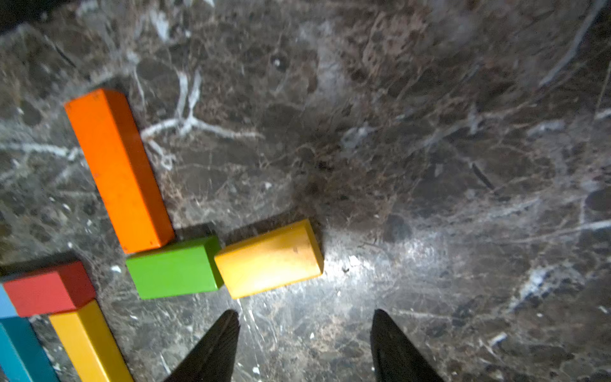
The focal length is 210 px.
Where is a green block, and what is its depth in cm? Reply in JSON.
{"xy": [175, 269], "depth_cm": 13.6}
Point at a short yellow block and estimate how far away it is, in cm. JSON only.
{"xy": [277, 259], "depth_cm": 12.2}
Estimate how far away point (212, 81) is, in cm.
12.0
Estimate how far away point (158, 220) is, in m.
0.137
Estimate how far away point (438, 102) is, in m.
0.104
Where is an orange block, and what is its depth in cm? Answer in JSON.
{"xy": [100, 117], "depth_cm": 12.0}
